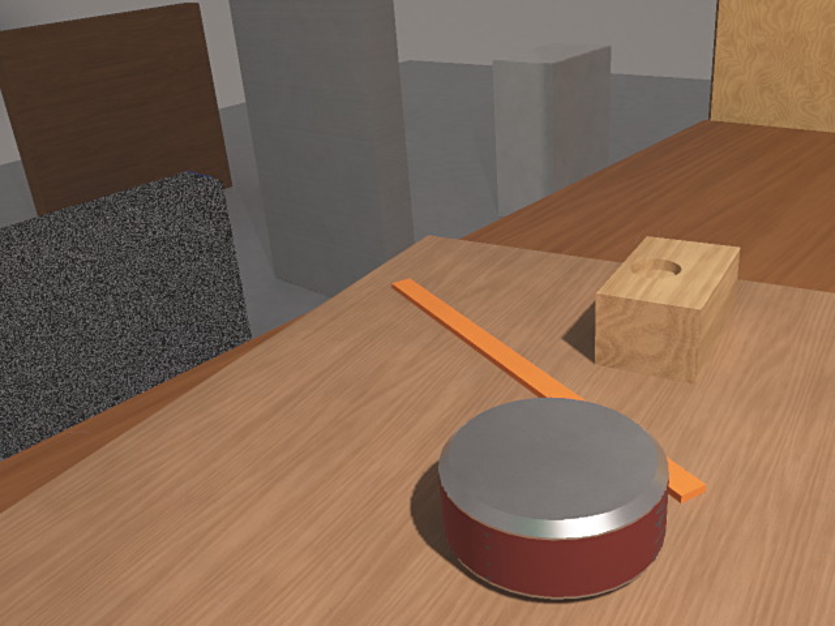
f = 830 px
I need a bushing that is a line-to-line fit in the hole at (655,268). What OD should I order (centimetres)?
2.6 cm
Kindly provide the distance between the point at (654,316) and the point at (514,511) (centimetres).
16.3 cm
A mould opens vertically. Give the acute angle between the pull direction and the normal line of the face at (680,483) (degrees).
0 degrees
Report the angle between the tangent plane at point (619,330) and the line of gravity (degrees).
0 degrees
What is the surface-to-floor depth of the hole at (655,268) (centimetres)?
0.6 cm
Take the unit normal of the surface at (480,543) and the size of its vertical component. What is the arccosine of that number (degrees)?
90 degrees
